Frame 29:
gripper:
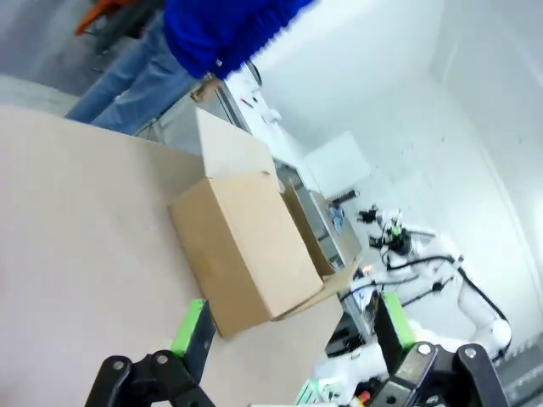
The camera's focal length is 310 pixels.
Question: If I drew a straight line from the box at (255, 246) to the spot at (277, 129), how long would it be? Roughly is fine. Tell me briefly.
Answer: Around 4 ft, point to point.

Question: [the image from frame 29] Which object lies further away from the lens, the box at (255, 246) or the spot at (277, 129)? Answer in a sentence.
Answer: The spot at (277, 129) is deeper.

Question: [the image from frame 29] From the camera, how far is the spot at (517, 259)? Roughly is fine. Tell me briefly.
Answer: About 9 ft from the camera.

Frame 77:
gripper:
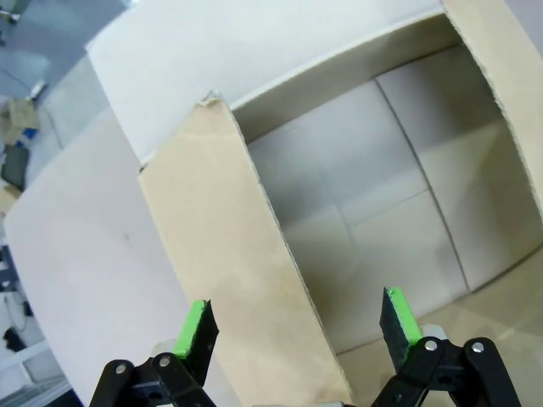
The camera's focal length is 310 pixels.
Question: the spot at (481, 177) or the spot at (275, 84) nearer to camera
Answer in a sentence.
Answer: The spot at (275, 84) is closest.

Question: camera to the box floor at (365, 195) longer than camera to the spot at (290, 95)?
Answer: yes

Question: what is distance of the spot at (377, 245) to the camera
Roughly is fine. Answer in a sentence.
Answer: The camera is 1 ft from the spot at (377, 245).

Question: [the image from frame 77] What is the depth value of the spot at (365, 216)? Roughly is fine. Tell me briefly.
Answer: Somewhere near 1 ft.

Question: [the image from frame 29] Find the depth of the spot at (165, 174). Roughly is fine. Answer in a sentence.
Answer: It's 2 ft away.

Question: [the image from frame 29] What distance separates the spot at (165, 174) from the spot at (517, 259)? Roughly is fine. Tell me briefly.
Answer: ~13 ft

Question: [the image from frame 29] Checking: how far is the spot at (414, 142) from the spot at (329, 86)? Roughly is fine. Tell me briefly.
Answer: Roughly 5 ft.

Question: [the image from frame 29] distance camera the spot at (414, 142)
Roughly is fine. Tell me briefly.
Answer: Around 11 ft.

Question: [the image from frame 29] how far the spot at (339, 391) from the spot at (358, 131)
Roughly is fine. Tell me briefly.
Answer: roughly 10 ft

